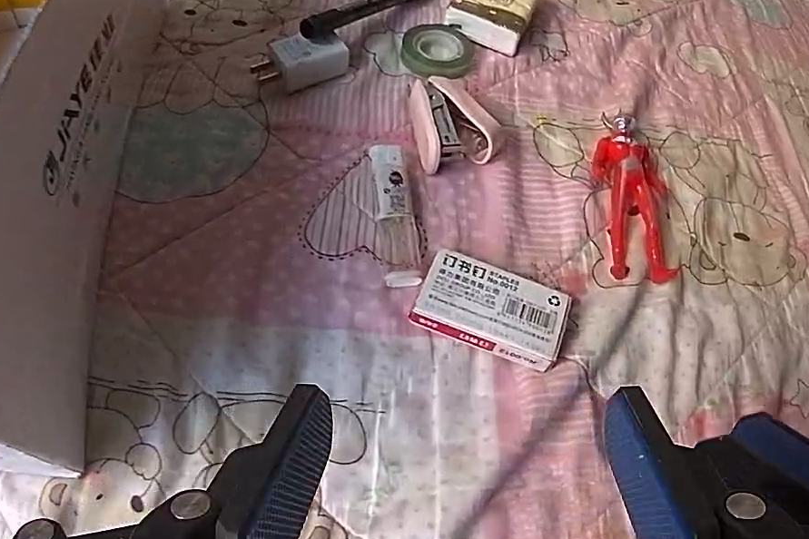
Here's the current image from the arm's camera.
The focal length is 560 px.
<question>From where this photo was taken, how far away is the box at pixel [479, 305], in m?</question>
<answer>0.257 m</answer>
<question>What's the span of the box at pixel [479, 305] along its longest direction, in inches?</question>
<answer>2.7 in</answer>
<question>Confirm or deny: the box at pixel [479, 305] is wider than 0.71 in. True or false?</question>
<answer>true</answer>
